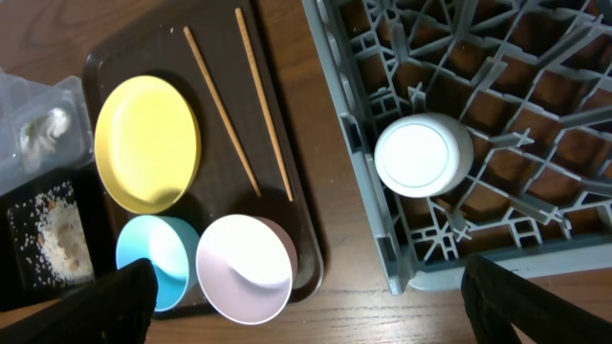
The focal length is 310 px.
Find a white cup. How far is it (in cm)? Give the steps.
Position in the image: (424, 152)
Edge pixels: (418, 115), (429, 195)
Size in pixels = √((429 - 418)² + (195 - 115)²) = 81 px
True size ≈ 5.5 cm
Depth = focal length · true size / size in pixels = 310 · 5.5 / 81 = 21.0 cm
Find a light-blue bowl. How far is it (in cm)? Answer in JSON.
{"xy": [158, 238], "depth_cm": 41.8}
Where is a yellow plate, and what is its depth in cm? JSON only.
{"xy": [147, 132], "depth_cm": 43.1}
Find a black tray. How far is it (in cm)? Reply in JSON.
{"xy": [147, 49], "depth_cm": 42.9}
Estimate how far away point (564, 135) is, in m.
0.262
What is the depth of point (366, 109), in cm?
30.0
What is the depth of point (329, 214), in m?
0.346
